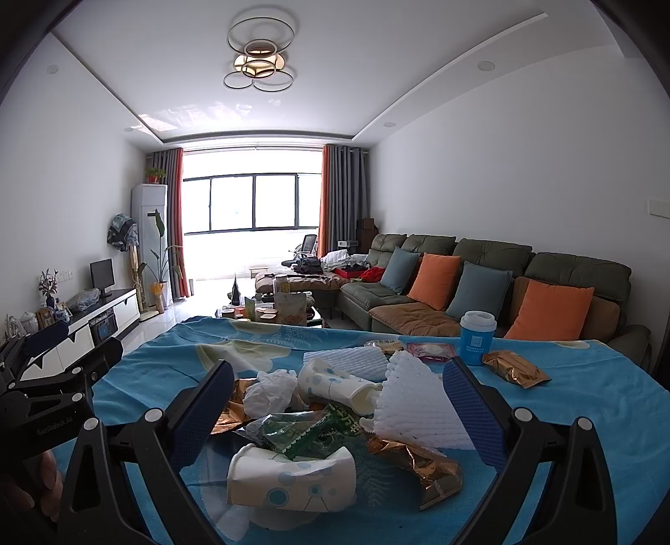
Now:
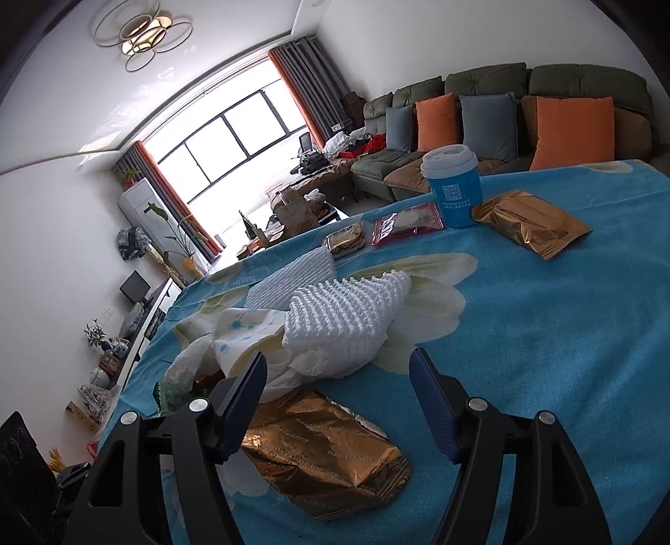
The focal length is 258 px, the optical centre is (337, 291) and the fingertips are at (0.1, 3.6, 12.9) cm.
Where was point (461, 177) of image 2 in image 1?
[485, 334]
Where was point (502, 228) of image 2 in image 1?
[498, 370]
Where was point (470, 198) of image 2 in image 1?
[484, 348]
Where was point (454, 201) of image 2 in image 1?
[475, 347]
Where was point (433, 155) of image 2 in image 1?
[472, 314]
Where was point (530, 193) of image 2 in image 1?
[517, 354]
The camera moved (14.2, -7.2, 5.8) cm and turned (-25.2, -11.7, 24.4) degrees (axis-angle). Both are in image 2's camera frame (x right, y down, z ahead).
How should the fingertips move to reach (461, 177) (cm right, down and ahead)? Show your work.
In image 1: (485, 334)
Lens distortion: too large to triangulate
Estimated depth ≈ 19.7 cm
Right of the camera ≈ 11.1 cm
Down from the camera ≈ -10.2 cm
From the fingertips = (right, down, depth) − fingertips = (11.1, -10.2, 19.7) − (0.1, 3.6, 12.9) = (11.0, -13.8, 6.8) cm
If I closed now, would that point be between the fingertips? no
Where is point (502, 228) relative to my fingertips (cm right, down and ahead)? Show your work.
In image 1: (498, 370)
Lens distortion: too large to triangulate
Estimated depth ≈ 19.0 cm
Right of the camera ≈ 14.6 cm
Down from the camera ≈ -5.5 cm
From the fingertips = (right, down, depth) − fingertips = (14.6, -5.5, 19.0) − (0.1, 3.6, 12.9) = (14.5, -9.1, 6.1) cm
If I closed now, would that point be between the fingertips? no
